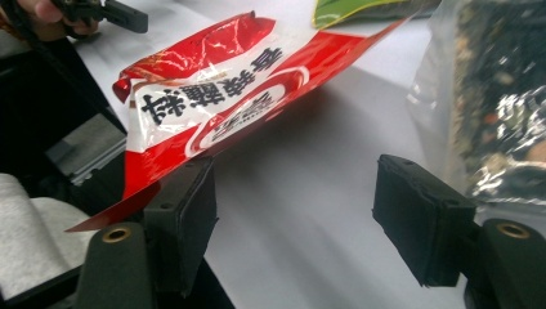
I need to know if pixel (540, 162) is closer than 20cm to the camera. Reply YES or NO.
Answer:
YES
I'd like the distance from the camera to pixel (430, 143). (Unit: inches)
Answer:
The depth is 6in.
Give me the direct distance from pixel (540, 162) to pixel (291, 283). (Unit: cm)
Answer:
approx 11cm
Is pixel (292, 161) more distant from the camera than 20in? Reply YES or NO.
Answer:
NO
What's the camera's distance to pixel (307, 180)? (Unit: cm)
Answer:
I'd say 16cm.
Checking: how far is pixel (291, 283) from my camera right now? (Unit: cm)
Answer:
Its depth is about 13cm.
